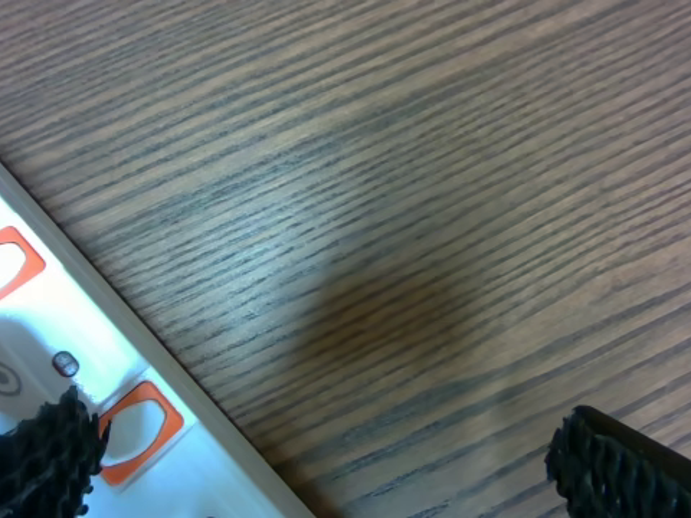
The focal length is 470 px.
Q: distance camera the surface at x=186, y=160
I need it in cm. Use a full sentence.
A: From the viewpoint of this photo, the surface at x=186, y=160 is 14.3 cm away.
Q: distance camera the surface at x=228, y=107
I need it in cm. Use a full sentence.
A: From the viewpoint of this photo, the surface at x=228, y=107 is 14.5 cm away.
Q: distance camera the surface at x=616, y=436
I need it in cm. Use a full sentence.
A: From the viewpoint of this photo, the surface at x=616, y=436 is 8.1 cm away.
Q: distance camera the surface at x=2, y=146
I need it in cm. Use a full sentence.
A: From the viewpoint of this photo, the surface at x=2, y=146 is 14.1 cm away.
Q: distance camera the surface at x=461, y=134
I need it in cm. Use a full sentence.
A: From the viewpoint of this photo, the surface at x=461, y=134 is 14.8 cm away.
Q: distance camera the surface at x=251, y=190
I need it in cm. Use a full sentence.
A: From the viewpoint of this photo, the surface at x=251, y=190 is 14.3 cm away.
